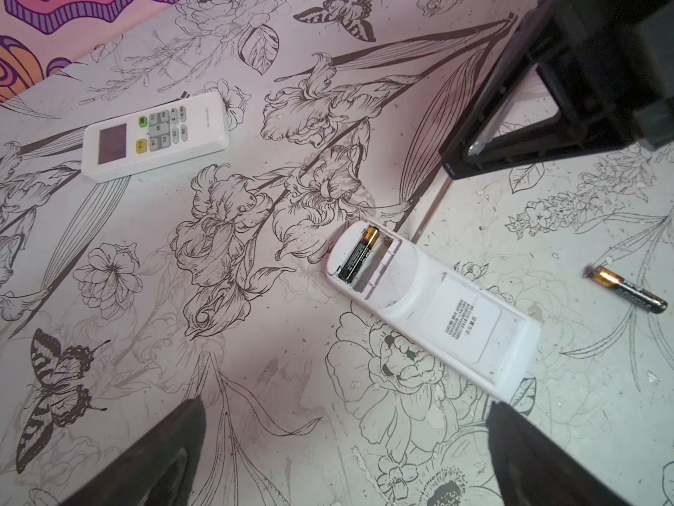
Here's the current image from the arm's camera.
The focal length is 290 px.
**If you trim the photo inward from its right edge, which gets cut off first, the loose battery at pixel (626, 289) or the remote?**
the loose battery

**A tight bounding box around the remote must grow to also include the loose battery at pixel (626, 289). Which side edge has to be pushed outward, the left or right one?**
right

